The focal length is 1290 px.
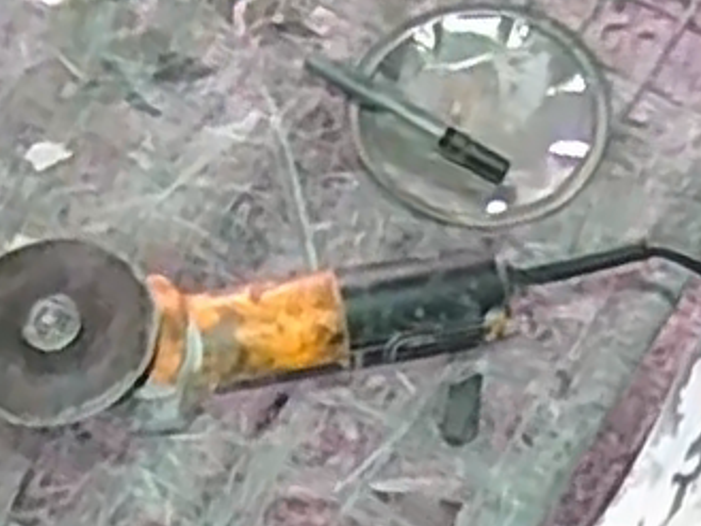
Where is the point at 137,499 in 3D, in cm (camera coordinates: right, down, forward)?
(-11.6, 12.8, 69.0)

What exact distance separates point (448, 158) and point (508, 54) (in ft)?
0.265

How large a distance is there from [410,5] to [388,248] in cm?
17.1

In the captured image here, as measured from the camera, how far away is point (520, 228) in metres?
0.756

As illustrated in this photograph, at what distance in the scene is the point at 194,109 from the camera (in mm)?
806

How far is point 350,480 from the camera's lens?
687 millimetres

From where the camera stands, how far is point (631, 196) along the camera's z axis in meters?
0.768

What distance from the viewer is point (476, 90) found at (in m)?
0.798

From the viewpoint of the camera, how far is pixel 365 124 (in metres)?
0.784

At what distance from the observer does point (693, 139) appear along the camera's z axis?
78.7cm

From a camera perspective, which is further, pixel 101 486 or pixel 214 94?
pixel 214 94

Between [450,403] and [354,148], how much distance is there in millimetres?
170

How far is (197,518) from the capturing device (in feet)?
2.240

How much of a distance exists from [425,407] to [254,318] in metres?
0.112

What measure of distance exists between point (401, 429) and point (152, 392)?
141 mm

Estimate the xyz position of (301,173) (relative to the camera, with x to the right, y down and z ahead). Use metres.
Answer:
(-0.030, -0.054, 0.784)

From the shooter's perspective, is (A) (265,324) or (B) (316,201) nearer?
(A) (265,324)

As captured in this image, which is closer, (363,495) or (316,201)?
(363,495)

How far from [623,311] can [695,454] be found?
0.380 ft

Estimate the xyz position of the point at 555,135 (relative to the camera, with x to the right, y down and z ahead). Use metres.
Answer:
(0.122, -0.076, 0.784)

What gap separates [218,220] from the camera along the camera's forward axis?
766mm
